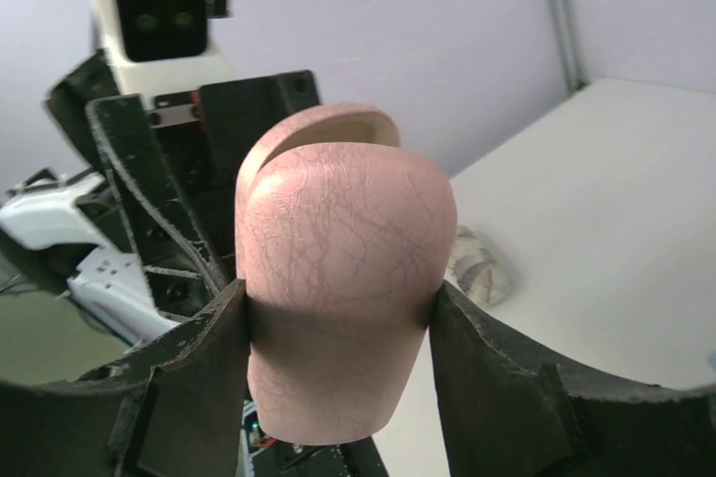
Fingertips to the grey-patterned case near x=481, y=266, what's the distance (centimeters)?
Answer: Approximately 44.8 centimeters
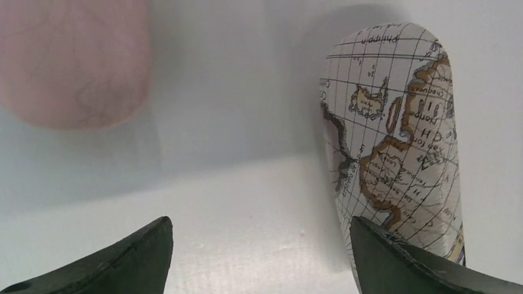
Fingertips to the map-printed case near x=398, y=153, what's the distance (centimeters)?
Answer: Approximately 6.5 centimeters
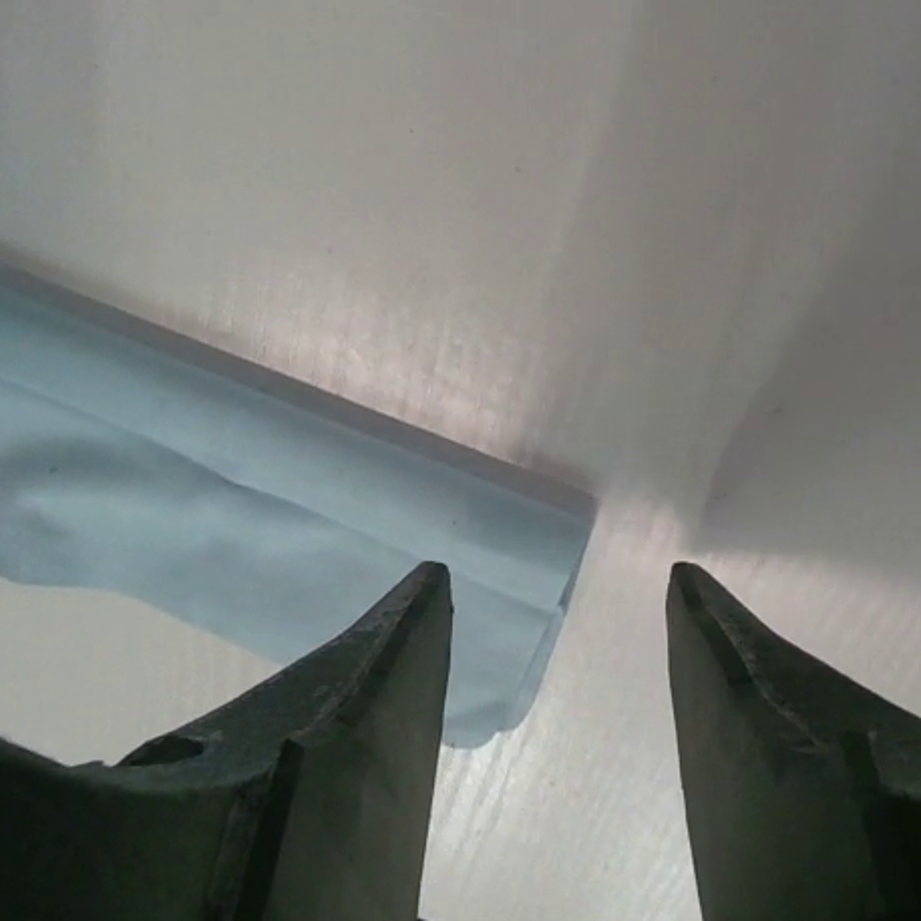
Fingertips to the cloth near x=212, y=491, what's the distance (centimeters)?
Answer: Approximately 8.0 centimeters
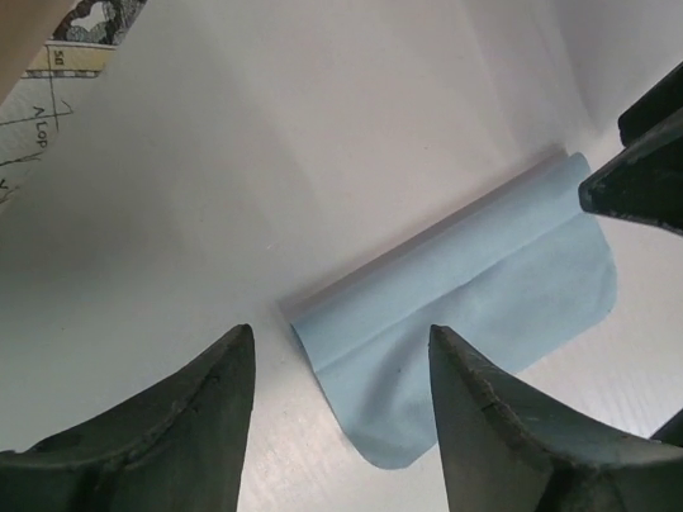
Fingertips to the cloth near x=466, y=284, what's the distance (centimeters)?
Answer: Approximately 7.8 centimeters
